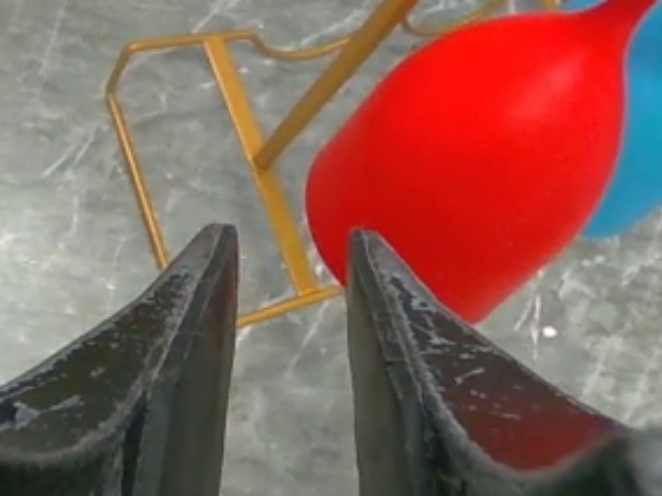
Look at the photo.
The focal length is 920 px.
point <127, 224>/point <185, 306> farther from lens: Point <127, 224>.
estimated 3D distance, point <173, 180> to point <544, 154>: 27.8 centimetres.
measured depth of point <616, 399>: 54.5 centimetres.
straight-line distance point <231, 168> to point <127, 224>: 6.8 centimetres.
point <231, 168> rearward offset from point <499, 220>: 24.1 centimetres.
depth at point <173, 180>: 49.0 centimetres.
